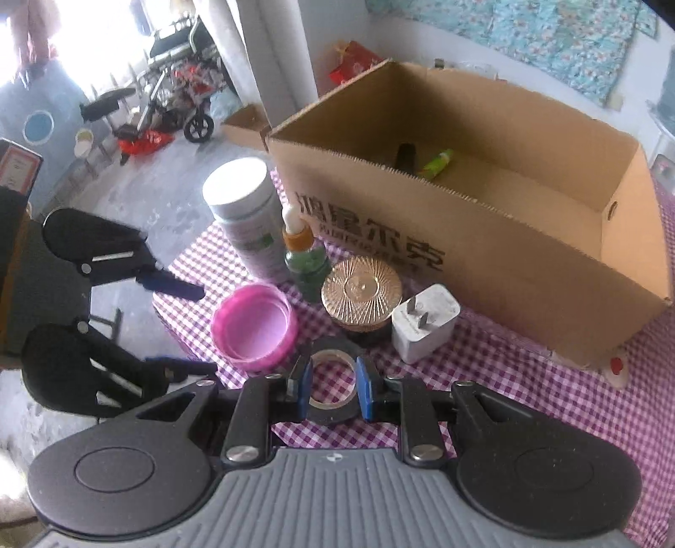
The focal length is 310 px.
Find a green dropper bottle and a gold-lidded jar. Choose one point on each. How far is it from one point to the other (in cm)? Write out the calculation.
Green dropper bottle: at (305, 261), depth ≈ 22.6 cm
Gold-lidded jar: at (360, 291), depth ≈ 22.1 cm
Gap in the image plane ≈ 4.5 cm
Depth gap = 22.6 - 22.1 = 0.5 cm
Distance = √(gap in the image plane² + depth gap²) = √(4.5² + 0.5²) = 4.5 cm
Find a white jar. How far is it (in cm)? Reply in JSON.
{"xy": [244, 210], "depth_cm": 21.1}
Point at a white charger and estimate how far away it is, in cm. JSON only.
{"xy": [424, 322], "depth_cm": 19.6}
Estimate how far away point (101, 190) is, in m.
1.377
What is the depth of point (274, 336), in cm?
24.7
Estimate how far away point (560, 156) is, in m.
0.246
